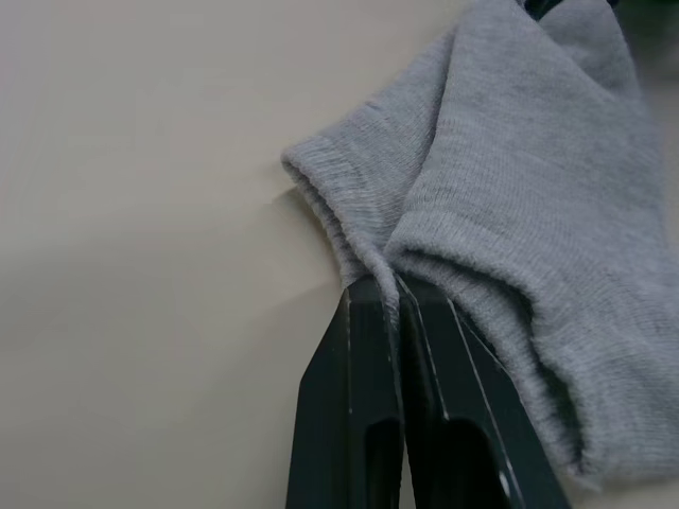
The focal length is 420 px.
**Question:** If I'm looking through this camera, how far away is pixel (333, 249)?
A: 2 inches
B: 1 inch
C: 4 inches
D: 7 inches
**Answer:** C

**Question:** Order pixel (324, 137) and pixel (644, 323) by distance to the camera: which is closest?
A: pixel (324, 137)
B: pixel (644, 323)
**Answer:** B

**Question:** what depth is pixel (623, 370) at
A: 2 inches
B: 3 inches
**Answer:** B

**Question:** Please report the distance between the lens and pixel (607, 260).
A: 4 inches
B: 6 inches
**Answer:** A

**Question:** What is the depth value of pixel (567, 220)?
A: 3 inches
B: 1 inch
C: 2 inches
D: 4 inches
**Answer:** D

